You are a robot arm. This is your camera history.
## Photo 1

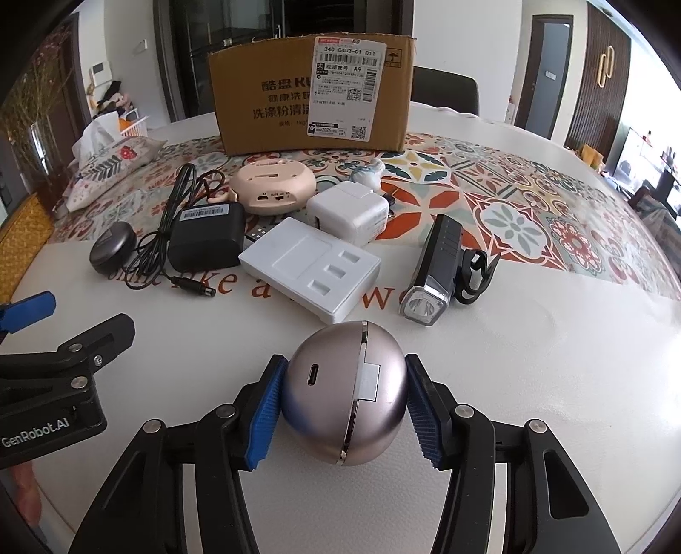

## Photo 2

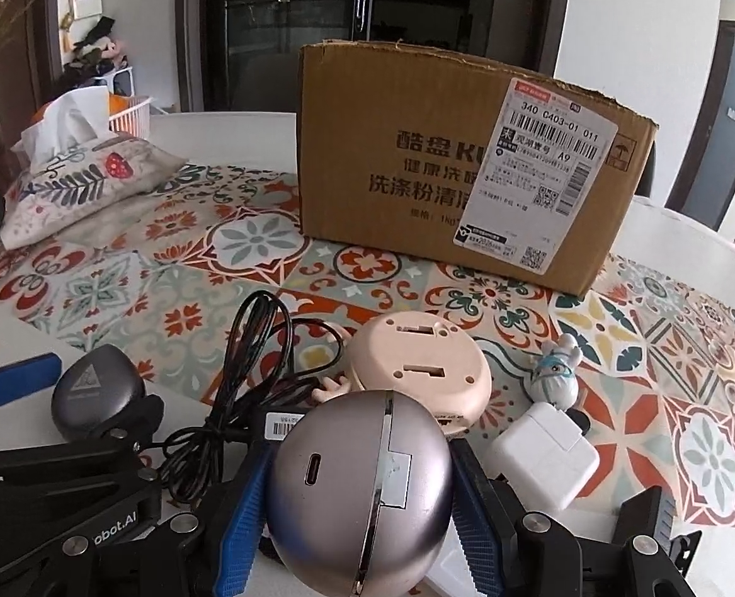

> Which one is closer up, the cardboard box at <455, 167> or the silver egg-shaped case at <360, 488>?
the silver egg-shaped case
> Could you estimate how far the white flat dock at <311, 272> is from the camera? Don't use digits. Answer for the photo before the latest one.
one hundred forty-four millimetres
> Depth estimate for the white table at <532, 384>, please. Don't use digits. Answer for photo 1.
one hundred sixteen millimetres
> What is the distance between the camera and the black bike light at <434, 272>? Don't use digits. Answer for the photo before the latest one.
one hundred twenty-nine millimetres
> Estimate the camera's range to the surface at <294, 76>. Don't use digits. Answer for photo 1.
two hundred eight millimetres
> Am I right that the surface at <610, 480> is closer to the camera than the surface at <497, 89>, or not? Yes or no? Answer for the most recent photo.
yes
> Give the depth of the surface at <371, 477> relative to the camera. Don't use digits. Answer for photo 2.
eighty-seven millimetres
